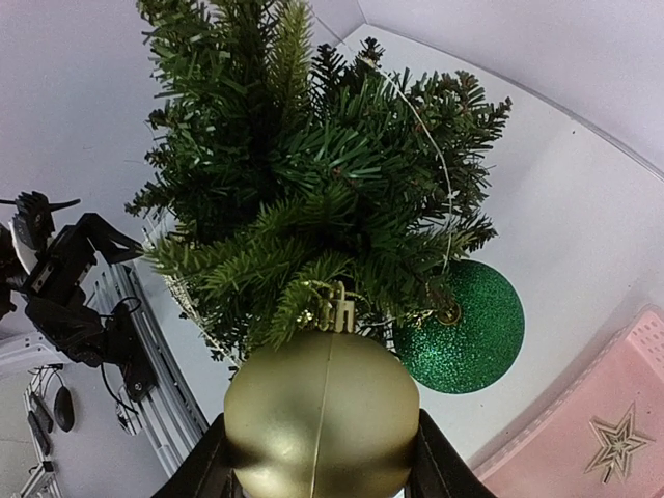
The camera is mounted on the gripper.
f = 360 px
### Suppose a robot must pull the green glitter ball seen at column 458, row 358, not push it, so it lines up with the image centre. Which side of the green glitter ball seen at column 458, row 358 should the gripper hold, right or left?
left

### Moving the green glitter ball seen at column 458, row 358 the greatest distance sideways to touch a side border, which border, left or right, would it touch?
left

